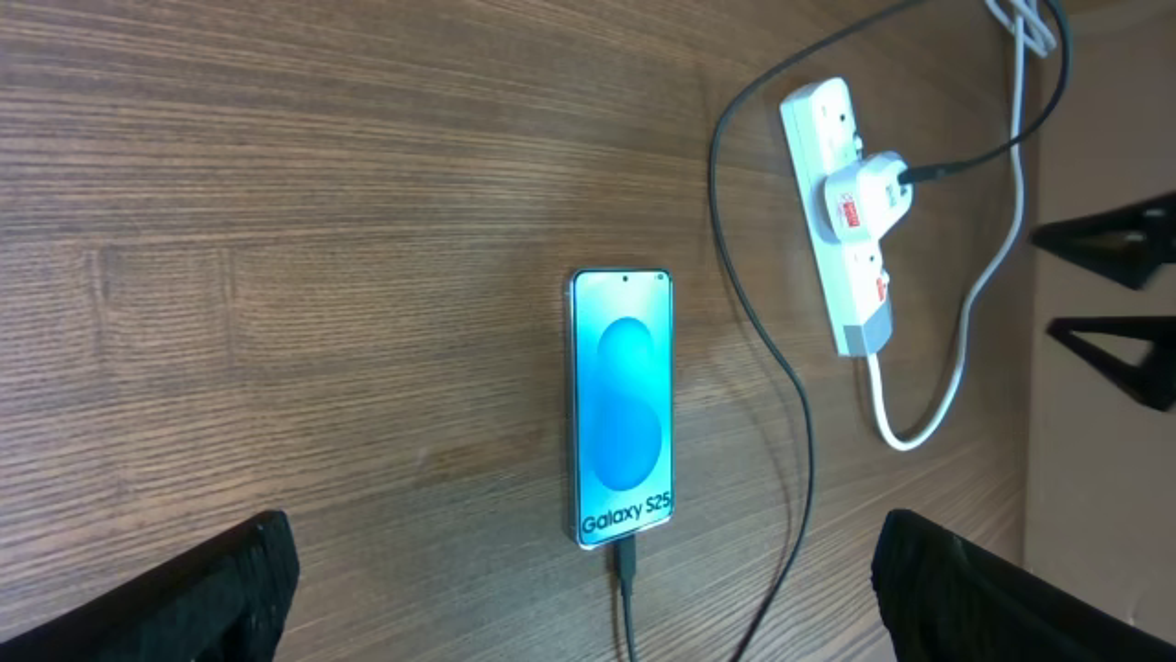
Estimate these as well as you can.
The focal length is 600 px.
### Imagine arms parked at each side of the frame. Which arm, right or left, would need to stretch more to reach the white adapter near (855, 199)? Return JSON.
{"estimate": "left"}

### Suppose someone mistakenly exchanged the positions of the phone and the white adapter. Would the phone end up on the left or right of the white adapter from this camera's view? Return JSON.
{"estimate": "right"}

